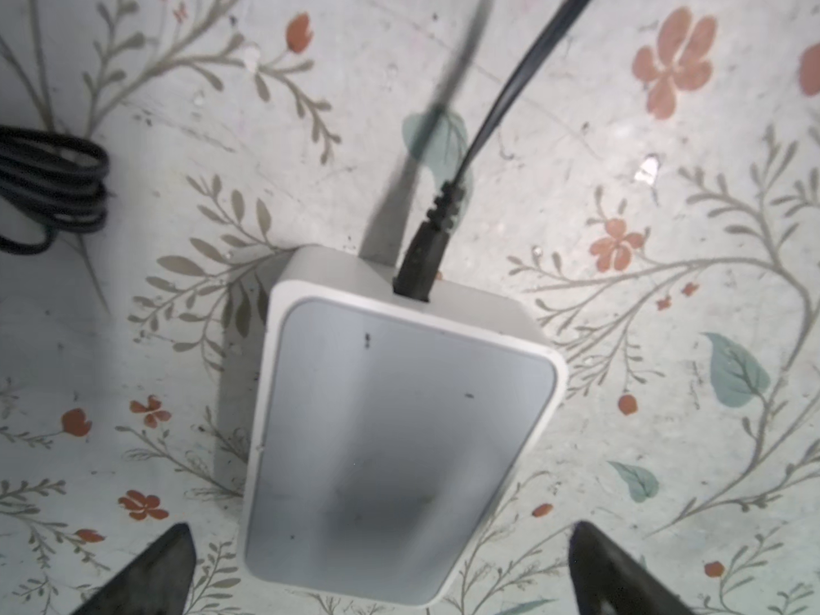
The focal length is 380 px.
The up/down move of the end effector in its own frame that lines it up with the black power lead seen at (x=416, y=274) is 2.4 inches up.
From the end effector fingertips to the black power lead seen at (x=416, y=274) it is 2.5 inches.
